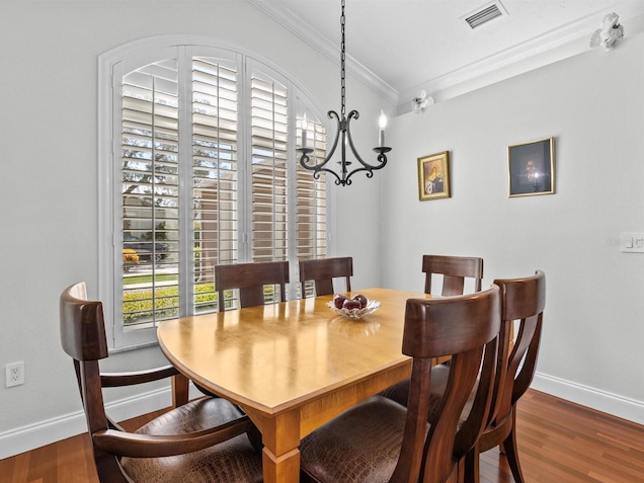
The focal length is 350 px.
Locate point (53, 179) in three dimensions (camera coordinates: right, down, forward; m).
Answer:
(-1.55, -0.36, 2.04)

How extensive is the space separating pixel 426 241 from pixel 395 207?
55 centimetres

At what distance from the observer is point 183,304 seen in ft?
8.21

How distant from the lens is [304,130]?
74.7 inches

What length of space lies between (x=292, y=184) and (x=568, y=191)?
2.14 metres

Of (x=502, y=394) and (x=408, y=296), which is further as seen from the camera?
(x=408, y=296)

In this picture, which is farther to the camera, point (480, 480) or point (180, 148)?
point (180, 148)

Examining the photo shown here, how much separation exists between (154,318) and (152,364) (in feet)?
1.05

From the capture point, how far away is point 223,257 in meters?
2.69

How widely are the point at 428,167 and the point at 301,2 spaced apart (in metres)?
1.85

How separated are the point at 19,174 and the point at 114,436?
1737 millimetres

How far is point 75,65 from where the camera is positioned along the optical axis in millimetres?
2098

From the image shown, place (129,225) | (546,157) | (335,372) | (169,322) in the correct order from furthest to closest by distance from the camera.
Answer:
(546,157) → (129,225) → (169,322) → (335,372)

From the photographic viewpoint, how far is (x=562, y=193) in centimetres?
262

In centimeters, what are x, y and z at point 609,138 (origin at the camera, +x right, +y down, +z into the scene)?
(195, -70, 240)

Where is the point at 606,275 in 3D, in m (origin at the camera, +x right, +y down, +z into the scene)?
(1.95, 0.24, 2.43)

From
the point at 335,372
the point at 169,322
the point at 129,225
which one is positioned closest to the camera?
the point at 335,372

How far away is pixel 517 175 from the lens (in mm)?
2846

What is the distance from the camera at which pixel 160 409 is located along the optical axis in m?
2.44

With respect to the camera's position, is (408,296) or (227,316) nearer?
(227,316)

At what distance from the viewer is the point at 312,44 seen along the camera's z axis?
10.7ft

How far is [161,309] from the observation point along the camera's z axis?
94.8 inches

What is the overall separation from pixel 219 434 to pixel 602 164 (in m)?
2.85
